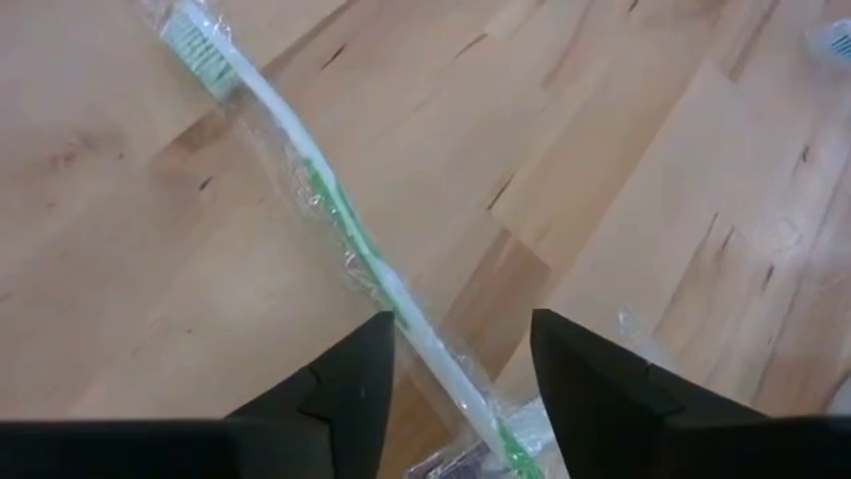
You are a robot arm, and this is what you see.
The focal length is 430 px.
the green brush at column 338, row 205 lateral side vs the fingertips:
left
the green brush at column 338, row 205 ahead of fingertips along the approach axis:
1.6 in
